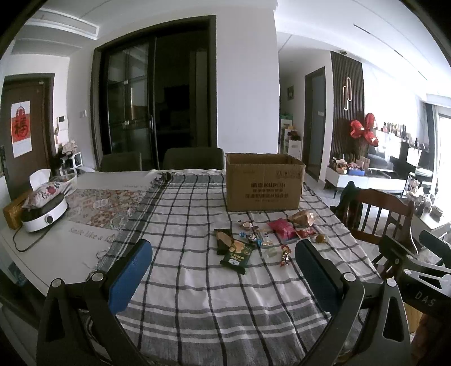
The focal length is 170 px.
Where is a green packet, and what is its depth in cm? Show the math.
Pixel: (235, 260)
Endpoints: (227, 251), (248, 261)
Apparent size = sqrt((248 - 227)^2 + (261 - 251)^2) = 23 px
Actual size: about 4.7 cm
Depth = focal length * actual size / apparent size = 170 * 4.7 / 23 = 34.7 cm
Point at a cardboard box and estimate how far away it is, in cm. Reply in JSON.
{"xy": [262, 182], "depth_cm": 48.1}
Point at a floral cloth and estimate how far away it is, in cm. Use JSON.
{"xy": [107, 209], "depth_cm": 53.3}
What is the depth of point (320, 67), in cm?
207.6
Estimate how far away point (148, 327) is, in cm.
19.0
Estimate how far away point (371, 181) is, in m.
1.991
